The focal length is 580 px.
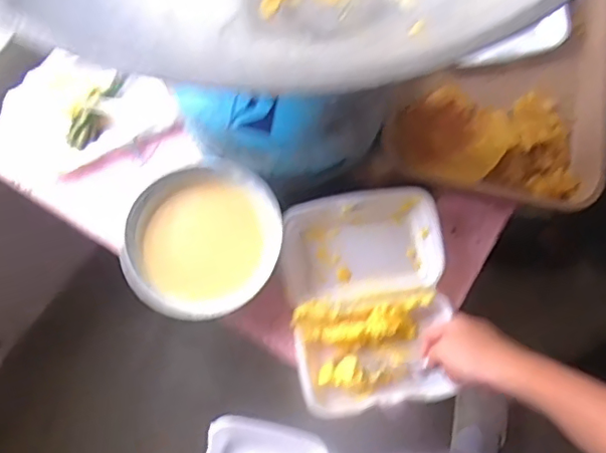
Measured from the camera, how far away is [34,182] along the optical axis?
72.3 cm

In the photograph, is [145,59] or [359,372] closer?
[145,59]

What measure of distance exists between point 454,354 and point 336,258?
208 millimetres

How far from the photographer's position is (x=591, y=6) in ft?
2.47

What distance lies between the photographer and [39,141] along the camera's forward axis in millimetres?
729

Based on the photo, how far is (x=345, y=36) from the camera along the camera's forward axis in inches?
14.49

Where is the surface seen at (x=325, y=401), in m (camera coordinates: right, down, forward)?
(0.024, 0.192, 0.639)

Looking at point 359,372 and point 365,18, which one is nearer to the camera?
point 365,18

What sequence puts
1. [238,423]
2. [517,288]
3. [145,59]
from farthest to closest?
[517,288] > [238,423] > [145,59]

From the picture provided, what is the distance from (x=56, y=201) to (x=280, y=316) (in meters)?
0.31

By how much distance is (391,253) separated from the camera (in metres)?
0.69

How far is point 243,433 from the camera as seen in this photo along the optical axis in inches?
20.33

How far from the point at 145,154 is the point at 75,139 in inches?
3.44

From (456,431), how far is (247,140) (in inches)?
35.83

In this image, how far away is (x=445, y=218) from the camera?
0.70 metres

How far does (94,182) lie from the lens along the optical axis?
0.72 meters

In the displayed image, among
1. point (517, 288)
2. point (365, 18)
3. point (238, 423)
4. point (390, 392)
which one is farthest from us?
point (517, 288)

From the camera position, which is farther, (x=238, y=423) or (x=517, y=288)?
(x=517, y=288)

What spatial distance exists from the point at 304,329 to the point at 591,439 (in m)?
0.31

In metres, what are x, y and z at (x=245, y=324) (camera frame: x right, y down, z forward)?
(-0.066, 0.113, 0.667)

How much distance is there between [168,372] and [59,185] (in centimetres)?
68.9

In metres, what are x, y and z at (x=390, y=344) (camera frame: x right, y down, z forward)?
(0.098, 0.132, 0.656)

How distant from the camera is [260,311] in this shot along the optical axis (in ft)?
2.19
